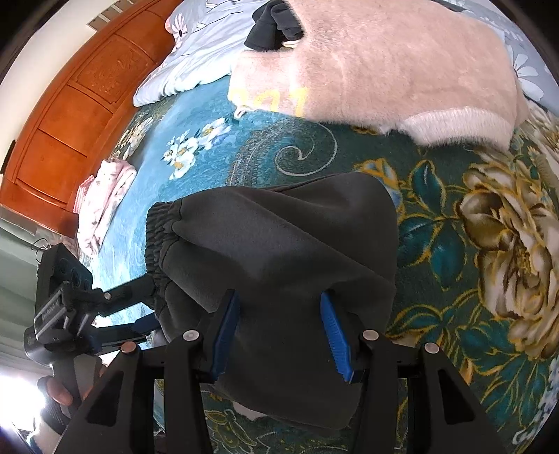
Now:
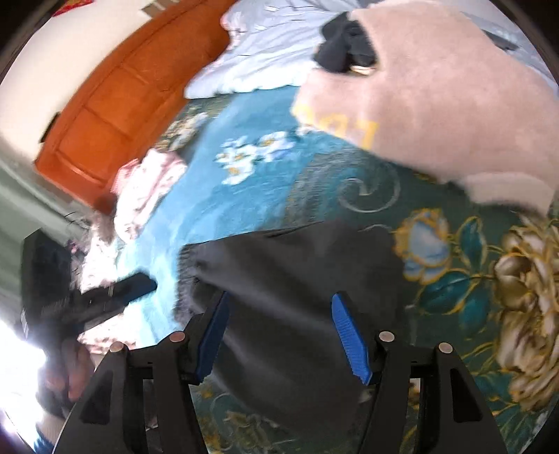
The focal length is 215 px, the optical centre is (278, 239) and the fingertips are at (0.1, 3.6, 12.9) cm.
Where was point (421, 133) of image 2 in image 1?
[353, 88]
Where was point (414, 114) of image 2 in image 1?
[344, 72]
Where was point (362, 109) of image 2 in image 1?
[293, 79]
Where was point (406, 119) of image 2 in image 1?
[337, 79]
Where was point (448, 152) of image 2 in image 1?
[385, 101]
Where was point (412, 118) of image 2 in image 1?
[343, 76]
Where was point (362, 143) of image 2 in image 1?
[296, 112]
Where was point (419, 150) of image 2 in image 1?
[353, 105]
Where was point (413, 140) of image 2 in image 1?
[346, 97]
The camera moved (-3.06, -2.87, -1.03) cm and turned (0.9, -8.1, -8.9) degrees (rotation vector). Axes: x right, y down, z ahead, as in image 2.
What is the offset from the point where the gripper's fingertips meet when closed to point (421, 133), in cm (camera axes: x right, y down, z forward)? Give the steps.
In image 1: (353, 88)
Lens distortion: too large to triangulate
Estimated depth ≈ 18.9 cm
Right of the camera ≈ 16.8 cm
Down from the camera ≈ -12.6 cm
Offset = (right, down, depth) − fingertips = (16.8, -12.6, 18.9) − (0.1, 3.6, 12.9) = (16.7, -16.2, 6.0) cm
Between the fingers? no
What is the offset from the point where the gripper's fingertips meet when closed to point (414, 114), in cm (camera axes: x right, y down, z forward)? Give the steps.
In image 1: (344, 72)
Lens distortion: too large to triangulate
Estimated depth ≈ 18.9 cm
Right of the camera ≈ 16.5 cm
Down from the camera ≈ -15.3 cm
Offset = (right, down, depth) − fingertips = (16.5, -15.3, 18.9) − (0.1, 3.6, 12.9) = (16.4, -18.9, 6.0) cm
Between the fingers? no
